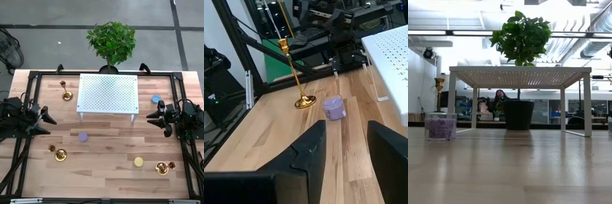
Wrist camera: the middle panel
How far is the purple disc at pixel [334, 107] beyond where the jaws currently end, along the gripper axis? The forward distance from the fingertips along the gripper's pointing direction to the purple disc at pixel [334, 107] is 12.5 in.
